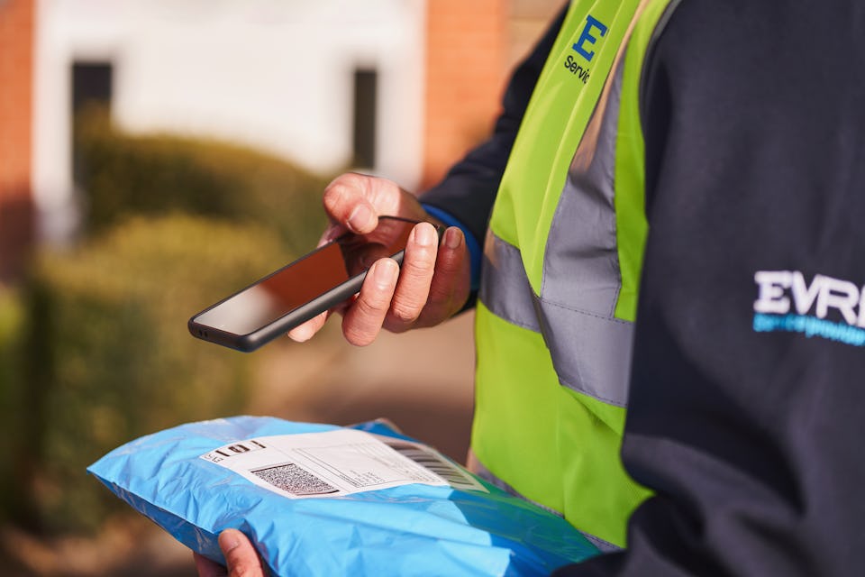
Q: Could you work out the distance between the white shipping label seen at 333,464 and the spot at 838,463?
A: approx. 261 mm
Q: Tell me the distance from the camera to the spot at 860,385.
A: approx. 563 mm
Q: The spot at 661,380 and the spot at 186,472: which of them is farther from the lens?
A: the spot at 186,472
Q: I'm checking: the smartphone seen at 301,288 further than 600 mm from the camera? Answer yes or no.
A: yes
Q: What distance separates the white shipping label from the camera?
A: approx. 727 mm
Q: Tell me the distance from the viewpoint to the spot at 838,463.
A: approx. 562 mm
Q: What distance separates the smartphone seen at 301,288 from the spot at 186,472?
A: approx. 121 mm
